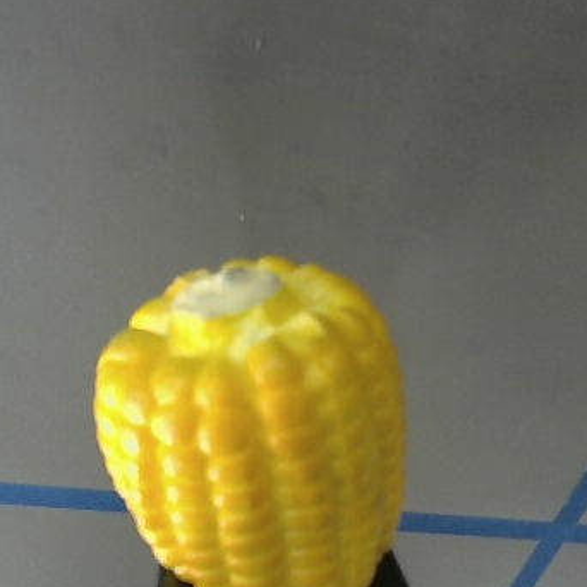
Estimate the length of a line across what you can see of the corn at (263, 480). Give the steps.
Physical size ≈ 4.8 cm
Edge pixels: (114, 480), (402, 480)
Apparent size = 402 − 114 = 288 px
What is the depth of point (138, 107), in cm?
18.5
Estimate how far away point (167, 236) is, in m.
0.20
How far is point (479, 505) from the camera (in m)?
0.28
